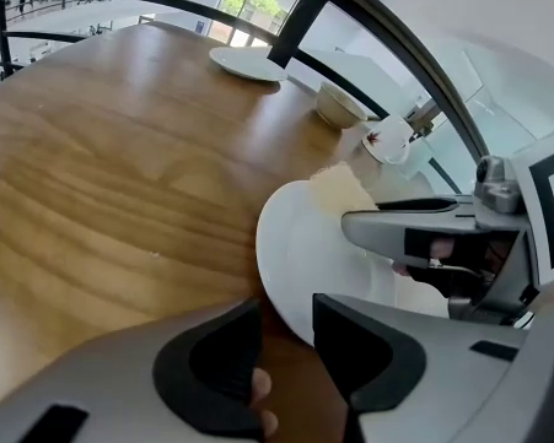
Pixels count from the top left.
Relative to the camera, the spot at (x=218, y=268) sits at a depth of 11.3 centimeters.
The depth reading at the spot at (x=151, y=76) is 16.0 centimeters.
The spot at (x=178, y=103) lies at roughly 16.1 centimeters from the camera.
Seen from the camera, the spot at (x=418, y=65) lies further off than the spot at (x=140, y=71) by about 17.9 centimeters.
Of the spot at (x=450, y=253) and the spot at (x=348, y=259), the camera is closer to the spot at (x=450, y=253).
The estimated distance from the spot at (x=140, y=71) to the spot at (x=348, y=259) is 31.7 centimeters.
